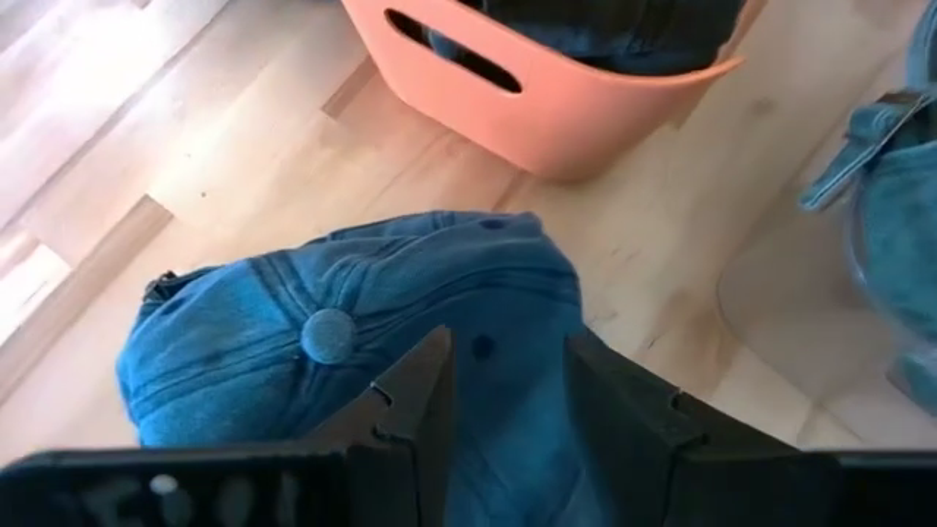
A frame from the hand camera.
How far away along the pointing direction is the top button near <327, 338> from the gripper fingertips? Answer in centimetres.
Estimated 4.0 centimetres.
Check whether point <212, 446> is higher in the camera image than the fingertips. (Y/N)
N.
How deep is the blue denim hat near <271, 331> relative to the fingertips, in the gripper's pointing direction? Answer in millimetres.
Approx. 45 millimetres.
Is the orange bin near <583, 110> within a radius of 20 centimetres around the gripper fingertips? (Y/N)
Y.
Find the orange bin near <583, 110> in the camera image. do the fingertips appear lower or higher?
In the camera image, the fingertips appear lower than the orange bin near <583, 110>.
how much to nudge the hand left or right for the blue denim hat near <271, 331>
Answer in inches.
3.1 inches to the left, approximately.
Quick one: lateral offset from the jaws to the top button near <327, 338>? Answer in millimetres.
Estimate: 57 millimetres to the left.
